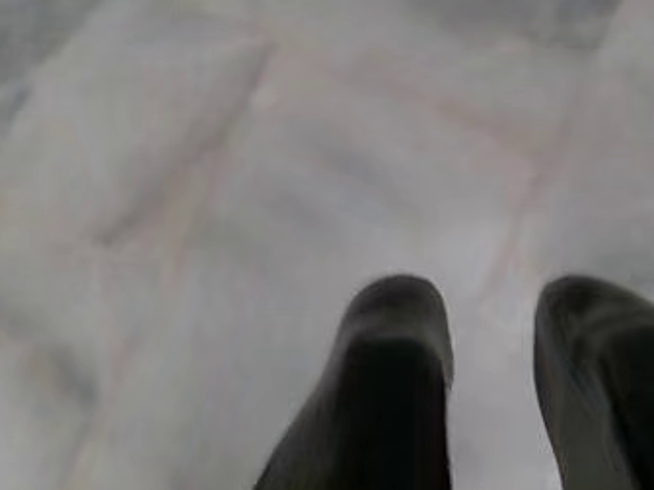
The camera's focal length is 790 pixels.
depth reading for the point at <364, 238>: 71.7 cm
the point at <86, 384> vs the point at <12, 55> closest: the point at <86, 384>
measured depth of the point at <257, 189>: 74.6 cm
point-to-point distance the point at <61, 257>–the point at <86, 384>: 12.3 cm
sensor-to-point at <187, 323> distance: 71.8 cm
